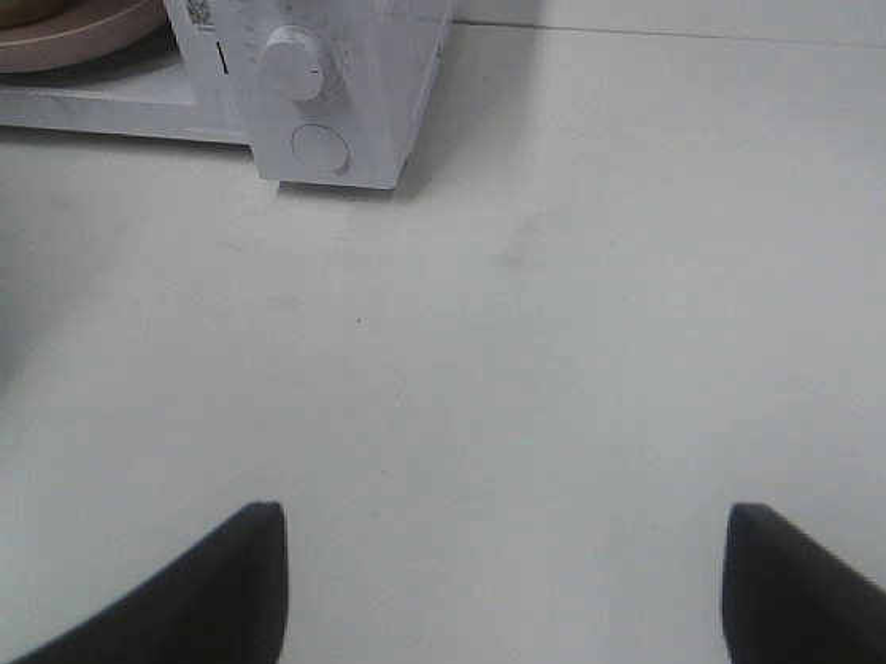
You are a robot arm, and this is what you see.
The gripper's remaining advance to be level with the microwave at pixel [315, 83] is 370 millimeters.
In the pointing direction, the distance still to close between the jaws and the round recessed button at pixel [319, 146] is 413 millimeters.
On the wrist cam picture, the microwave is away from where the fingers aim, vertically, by 53 millimeters up.
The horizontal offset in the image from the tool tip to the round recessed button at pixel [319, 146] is 109 millimeters left.
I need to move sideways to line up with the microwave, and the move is 100 millimeters left.
